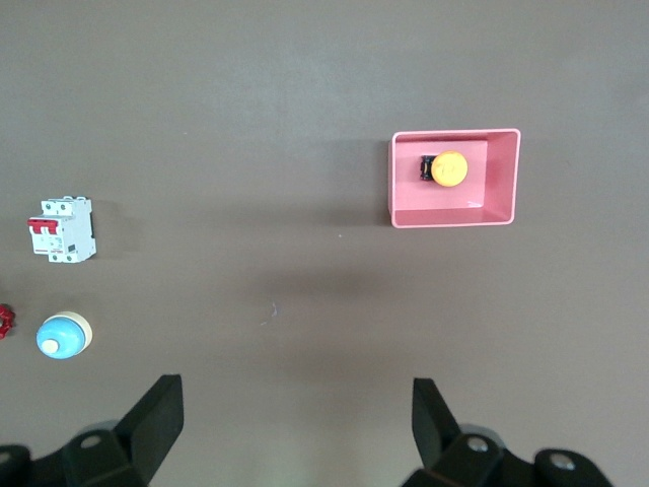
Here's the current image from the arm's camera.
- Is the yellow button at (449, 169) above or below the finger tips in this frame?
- Above
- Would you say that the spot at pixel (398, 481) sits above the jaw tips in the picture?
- No
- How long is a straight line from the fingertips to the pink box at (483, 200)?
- ~43.4 centimeters
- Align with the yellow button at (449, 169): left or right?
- Right
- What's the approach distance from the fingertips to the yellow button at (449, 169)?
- ~28.4 centimeters
